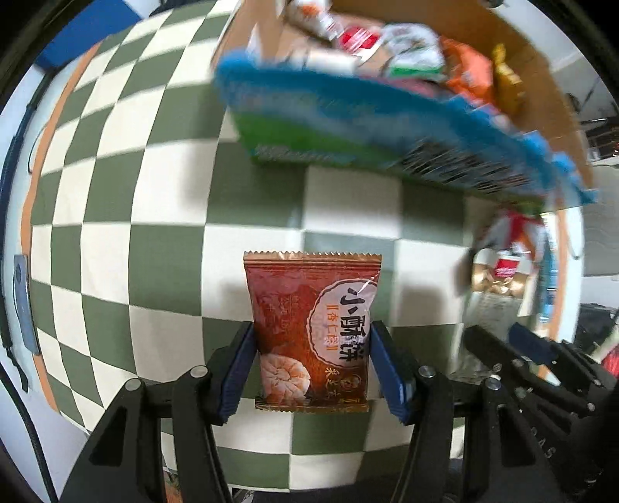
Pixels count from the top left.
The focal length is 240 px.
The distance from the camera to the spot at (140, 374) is 0.163 m.
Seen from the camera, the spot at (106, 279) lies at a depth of 0.157 m.
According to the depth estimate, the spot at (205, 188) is 0.166 m from the camera.
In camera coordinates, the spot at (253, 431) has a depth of 0.173 m.
